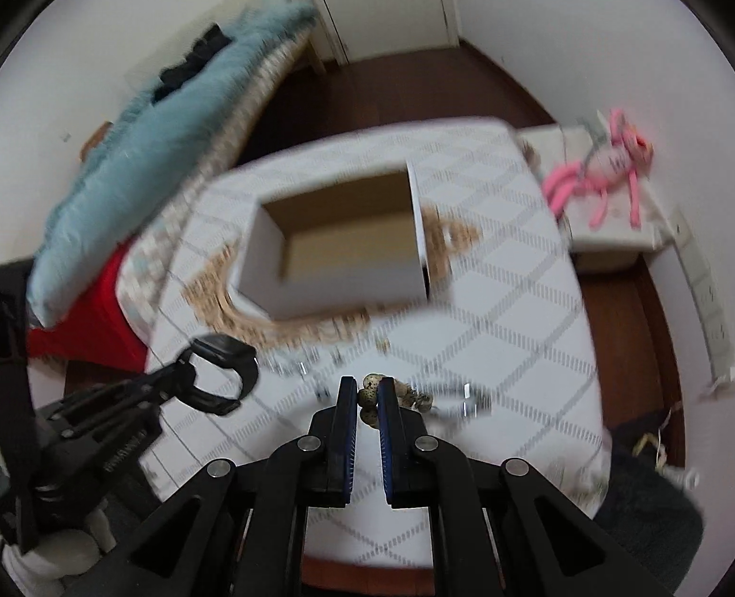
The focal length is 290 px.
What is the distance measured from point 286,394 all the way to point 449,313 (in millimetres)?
177

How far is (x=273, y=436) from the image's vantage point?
0.843ft

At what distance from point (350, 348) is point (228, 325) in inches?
6.33

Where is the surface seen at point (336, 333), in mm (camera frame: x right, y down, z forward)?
(-31, 35, 289)

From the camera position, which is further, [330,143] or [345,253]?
[330,143]

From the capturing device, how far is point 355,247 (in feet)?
1.07

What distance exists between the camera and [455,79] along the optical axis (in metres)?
1.27

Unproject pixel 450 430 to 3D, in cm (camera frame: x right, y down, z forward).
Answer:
(7.1, 11.1, 22.3)

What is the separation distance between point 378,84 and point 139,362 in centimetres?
175.7

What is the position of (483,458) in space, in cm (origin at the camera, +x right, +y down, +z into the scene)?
(9.8, 13.2, 20.5)

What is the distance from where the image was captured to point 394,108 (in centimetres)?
121.7

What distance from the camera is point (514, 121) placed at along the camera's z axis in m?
1.02

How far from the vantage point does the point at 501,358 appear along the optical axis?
23.8cm

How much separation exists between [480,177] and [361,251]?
183mm

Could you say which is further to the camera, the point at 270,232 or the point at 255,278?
the point at 270,232

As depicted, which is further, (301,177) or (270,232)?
(301,177)

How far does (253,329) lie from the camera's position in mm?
315

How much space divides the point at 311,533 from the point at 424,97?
163.9 centimetres

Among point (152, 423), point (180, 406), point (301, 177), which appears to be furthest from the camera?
point (301, 177)

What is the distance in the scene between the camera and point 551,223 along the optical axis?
0.920 ft

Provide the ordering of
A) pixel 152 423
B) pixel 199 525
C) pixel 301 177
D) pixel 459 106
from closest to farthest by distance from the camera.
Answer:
pixel 199 525
pixel 152 423
pixel 301 177
pixel 459 106

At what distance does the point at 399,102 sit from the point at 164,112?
3.751 feet

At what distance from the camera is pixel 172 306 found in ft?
1.22
